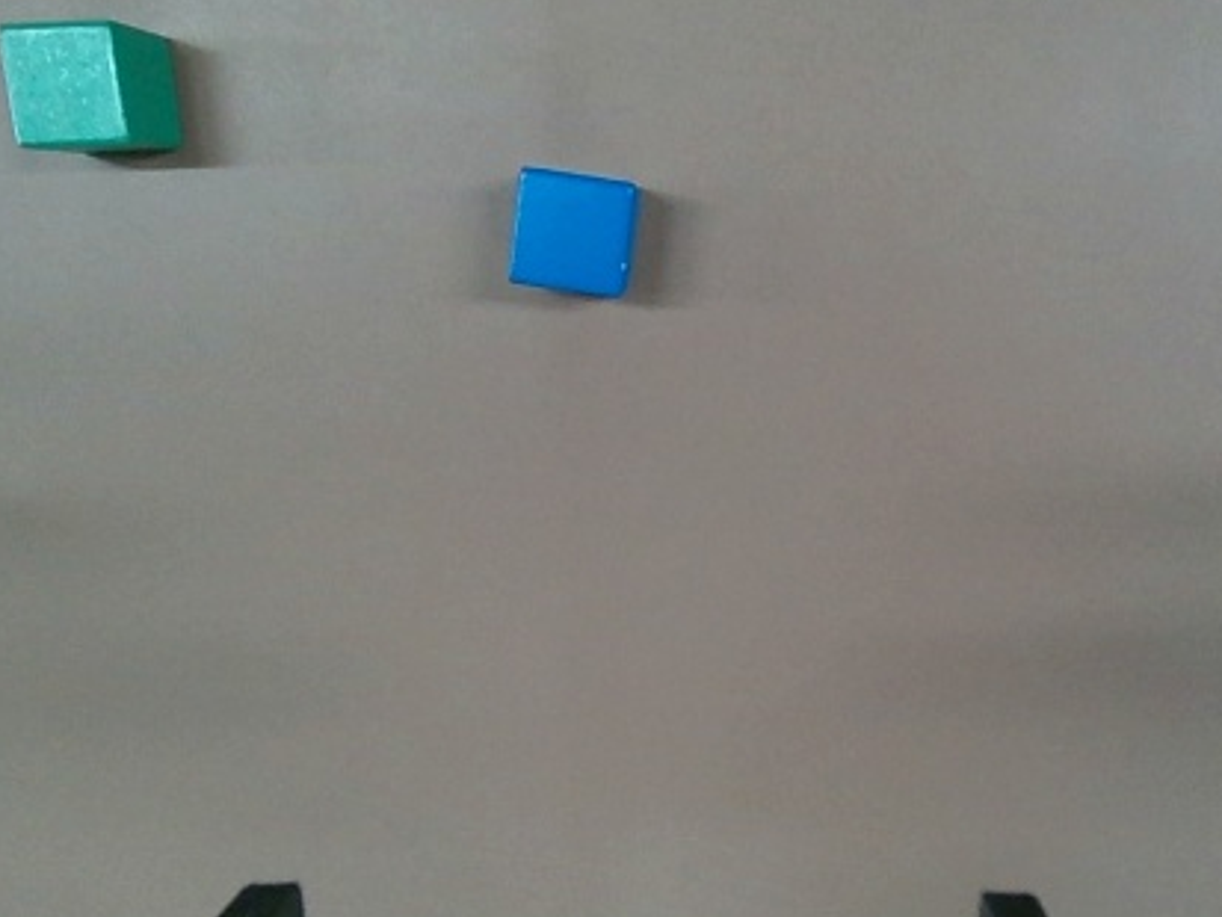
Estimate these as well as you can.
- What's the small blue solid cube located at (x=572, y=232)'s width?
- I'd put it at 6 centimeters.
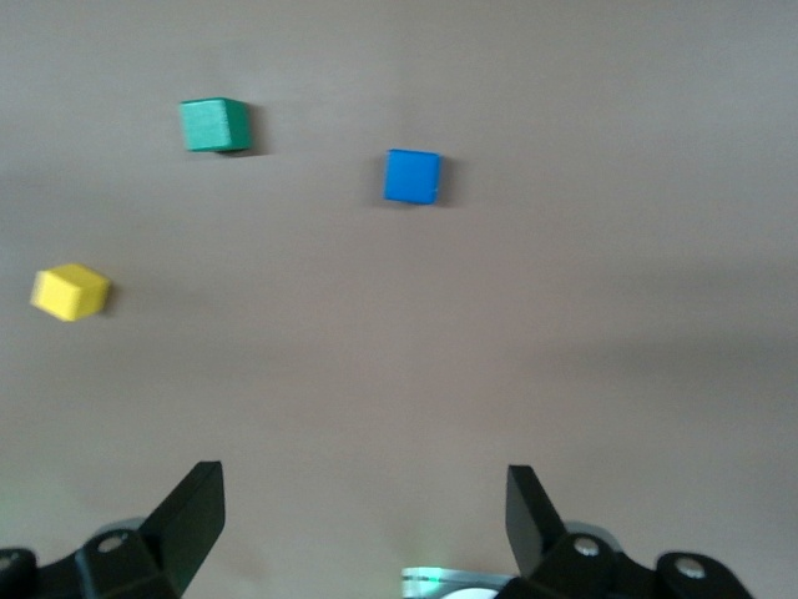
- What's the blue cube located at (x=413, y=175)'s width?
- I'd put it at 6 centimeters.
